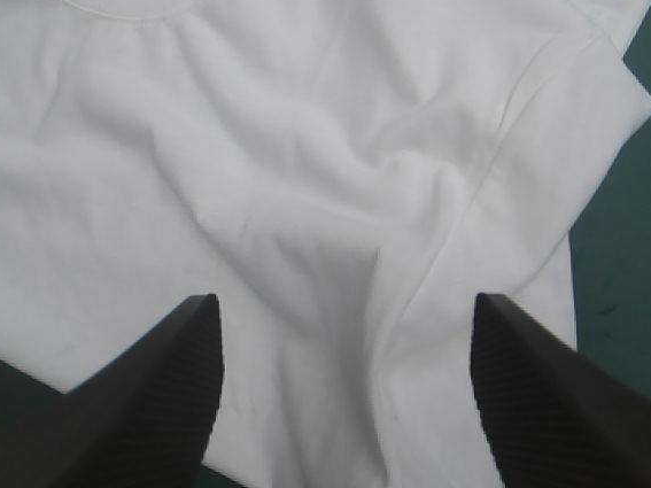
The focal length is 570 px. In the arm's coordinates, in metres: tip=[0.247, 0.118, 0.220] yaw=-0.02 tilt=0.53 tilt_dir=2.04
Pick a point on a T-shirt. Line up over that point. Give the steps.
T-shirt: at (349, 134)
Spot straight below the gripper: (418, 290)
Offset right in the image ≈ -0.032 m
Offset up in the image ≈ 0.070 m
Image right, in the arm's axes = (cos(yaw), sin(yaw)) = (cos(-0.02), sin(-0.02)) = (1.000, -0.020)
Image up, in the arm's axes = (-sin(yaw), cos(yaw)) = (0.020, 1.000)
Move = offset right * image right + offset up * image up = -0.032 * (1.000, -0.020) + 0.070 * (0.020, 1.000) = (-0.031, 0.071) m
Target = tip + move = (0.247, 0.118) + (-0.031, 0.071) = (0.216, 0.189) m
Distance to move = sqrt((-0.031)^2 + 0.071^2) = 0.077 m
Lined up before the move (within 0.02 m)? 0.077 >= 0.02, so no
